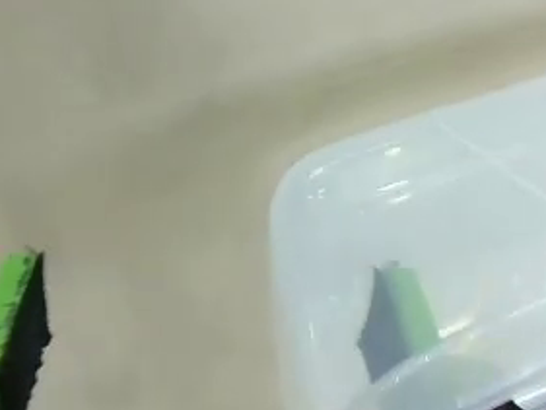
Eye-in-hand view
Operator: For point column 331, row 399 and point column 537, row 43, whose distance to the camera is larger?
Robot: Point column 331, row 399
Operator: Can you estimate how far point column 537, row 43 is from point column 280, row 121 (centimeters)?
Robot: Roughly 8cm
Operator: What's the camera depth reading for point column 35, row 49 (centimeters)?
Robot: Roughly 16cm
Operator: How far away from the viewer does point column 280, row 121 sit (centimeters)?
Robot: Roughly 19cm
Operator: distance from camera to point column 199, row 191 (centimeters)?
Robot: Roughly 19cm
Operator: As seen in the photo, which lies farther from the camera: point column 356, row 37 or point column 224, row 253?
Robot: Point column 224, row 253
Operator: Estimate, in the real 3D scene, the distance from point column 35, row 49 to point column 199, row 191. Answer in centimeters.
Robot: Roughly 6cm
